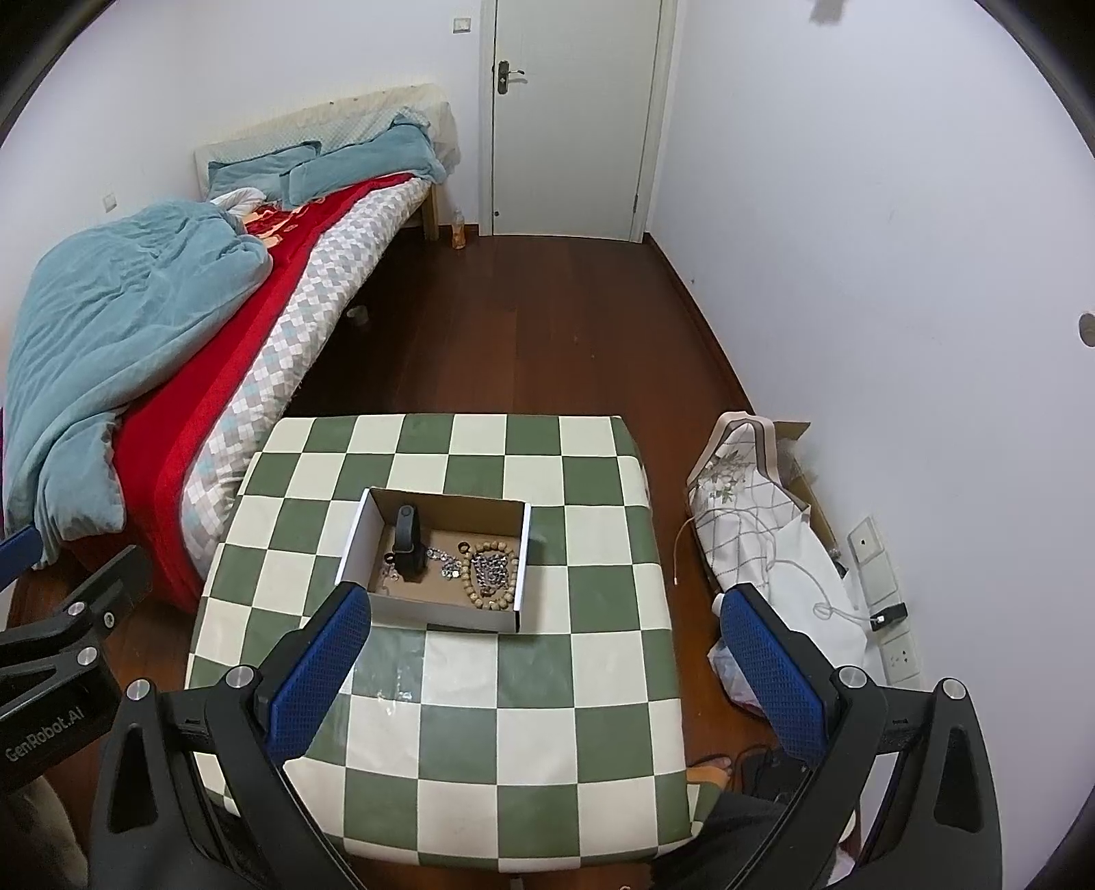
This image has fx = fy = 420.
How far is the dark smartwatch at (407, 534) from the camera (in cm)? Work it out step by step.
Actual size: about 8.3 cm
Endpoints: (404, 504), (412, 580)
Size in pixels = sqrt((412 - 404)^2 + (580 - 504)^2) = 76 px
Distance from the camera = focal length * actual size / size in pixels = 420 * 8.3 / 76 = 45.9 cm
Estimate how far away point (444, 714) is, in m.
0.354
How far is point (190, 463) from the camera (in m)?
0.471
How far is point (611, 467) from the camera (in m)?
0.559
